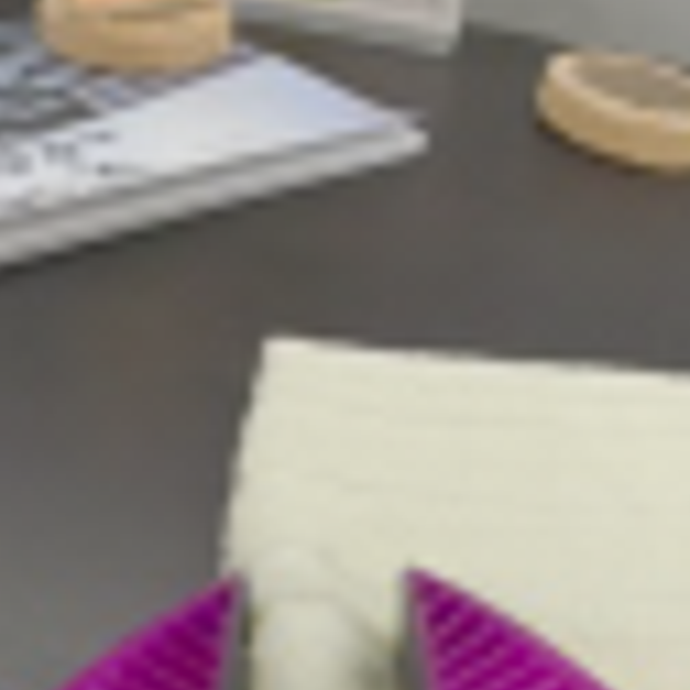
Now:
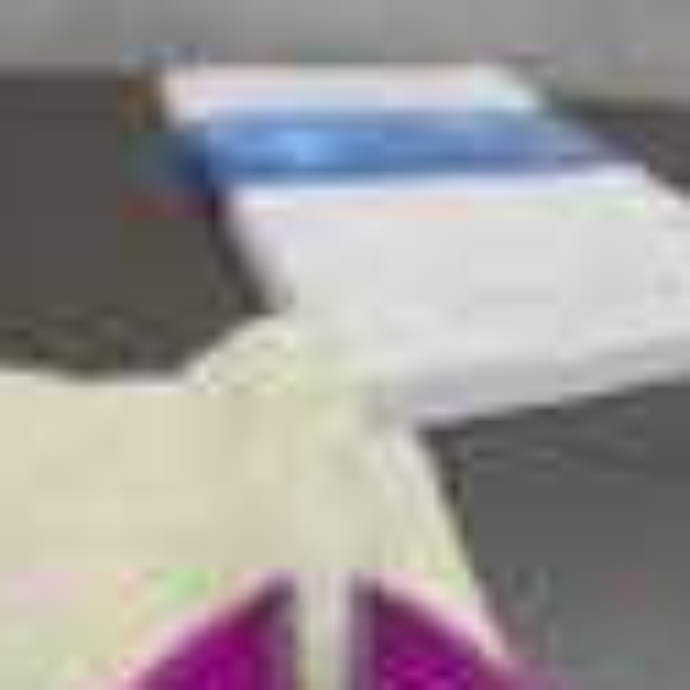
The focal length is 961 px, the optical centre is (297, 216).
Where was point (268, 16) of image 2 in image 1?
out of view
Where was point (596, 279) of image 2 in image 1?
out of view
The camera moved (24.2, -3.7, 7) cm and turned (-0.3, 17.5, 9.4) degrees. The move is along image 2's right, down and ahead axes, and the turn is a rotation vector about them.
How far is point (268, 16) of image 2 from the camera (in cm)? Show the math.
Match in image 1: out of view, so can't triangulate
Depth ≈ 59.4 cm
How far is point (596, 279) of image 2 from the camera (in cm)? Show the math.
Match in image 1: out of view, so can't triangulate
Depth ≈ 36.8 cm
